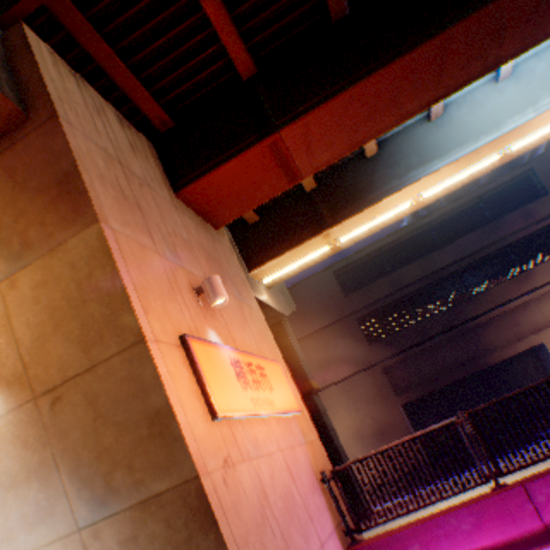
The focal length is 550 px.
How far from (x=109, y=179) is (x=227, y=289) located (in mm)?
3659

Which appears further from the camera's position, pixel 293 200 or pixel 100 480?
pixel 293 200

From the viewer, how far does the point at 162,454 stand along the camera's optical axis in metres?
5.36

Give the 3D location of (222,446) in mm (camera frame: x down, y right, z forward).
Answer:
(1989, -621, 6142)

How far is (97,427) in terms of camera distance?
5615 mm

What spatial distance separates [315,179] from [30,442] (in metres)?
11.1

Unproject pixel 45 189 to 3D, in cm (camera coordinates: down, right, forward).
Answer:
(-98, -273, 646)

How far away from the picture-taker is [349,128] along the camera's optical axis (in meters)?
10.7

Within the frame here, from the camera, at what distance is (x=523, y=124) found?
14283 millimetres

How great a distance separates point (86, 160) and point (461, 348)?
25.6 m

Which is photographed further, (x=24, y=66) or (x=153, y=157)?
(x=153, y=157)

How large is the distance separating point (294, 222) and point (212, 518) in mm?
10819

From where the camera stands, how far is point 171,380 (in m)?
5.73

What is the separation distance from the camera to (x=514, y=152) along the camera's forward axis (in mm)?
15757

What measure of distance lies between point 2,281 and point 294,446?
17.5 feet

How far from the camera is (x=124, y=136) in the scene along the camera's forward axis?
890 cm

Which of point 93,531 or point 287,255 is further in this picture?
point 287,255

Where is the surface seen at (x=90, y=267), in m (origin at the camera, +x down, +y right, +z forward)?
(-0.07, -2.09, 6.07)

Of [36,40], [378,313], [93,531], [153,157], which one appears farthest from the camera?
[378,313]

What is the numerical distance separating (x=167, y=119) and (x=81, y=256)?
477 centimetres

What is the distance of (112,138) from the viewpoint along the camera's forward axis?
8.24 meters

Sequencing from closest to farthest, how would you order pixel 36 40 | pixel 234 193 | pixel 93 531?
1. pixel 93 531
2. pixel 36 40
3. pixel 234 193

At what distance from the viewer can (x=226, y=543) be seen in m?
5.00
